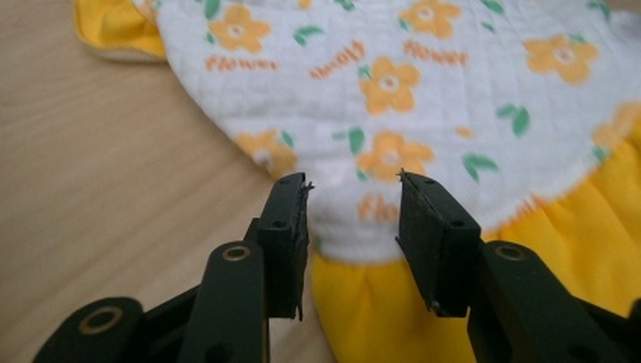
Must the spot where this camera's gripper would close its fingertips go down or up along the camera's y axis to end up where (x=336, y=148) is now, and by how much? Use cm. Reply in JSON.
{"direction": "up", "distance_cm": 2.1}

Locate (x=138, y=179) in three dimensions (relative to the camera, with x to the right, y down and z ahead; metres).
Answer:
(-0.079, -0.001, 0.141)

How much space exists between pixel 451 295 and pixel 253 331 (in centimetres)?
5.0

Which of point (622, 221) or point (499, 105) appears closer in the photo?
point (622, 221)

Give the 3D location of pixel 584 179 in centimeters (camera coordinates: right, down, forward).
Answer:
(10.2, -0.1, 12.6)

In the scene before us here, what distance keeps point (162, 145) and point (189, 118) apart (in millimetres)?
18

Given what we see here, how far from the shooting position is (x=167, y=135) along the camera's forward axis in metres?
0.150

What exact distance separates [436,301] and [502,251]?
0.020m

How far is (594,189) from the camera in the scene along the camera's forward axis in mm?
124

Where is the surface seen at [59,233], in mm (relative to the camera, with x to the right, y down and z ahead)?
(-105, 21, 131)

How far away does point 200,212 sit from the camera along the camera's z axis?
13.4cm

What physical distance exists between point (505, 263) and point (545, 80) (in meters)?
0.115

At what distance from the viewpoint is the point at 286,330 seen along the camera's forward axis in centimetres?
11.5

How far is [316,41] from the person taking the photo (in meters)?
0.155

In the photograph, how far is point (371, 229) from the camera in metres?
0.099

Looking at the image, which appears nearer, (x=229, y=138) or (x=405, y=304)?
(x=405, y=304)

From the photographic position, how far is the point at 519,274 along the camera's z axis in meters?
0.062

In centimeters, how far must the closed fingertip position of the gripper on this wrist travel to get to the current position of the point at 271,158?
3.8

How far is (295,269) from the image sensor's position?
7.8 centimetres

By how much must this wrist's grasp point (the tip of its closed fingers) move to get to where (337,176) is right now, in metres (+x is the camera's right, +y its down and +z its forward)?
(-0.003, -0.009, 0.005)

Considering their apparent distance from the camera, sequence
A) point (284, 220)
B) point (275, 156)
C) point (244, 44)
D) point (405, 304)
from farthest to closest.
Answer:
point (244, 44)
point (275, 156)
point (405, 304)
point (284, 220)

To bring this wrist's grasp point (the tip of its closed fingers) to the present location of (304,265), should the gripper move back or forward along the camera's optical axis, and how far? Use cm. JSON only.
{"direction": "back", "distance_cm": 2.2}

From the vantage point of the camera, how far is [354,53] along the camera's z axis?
15.3 centimetres

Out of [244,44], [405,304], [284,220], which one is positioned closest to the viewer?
[284,220]

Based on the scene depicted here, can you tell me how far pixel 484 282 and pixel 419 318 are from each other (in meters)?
0.041

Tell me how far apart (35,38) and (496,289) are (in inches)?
9.48

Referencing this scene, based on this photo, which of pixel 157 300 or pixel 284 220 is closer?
pixel 284 220
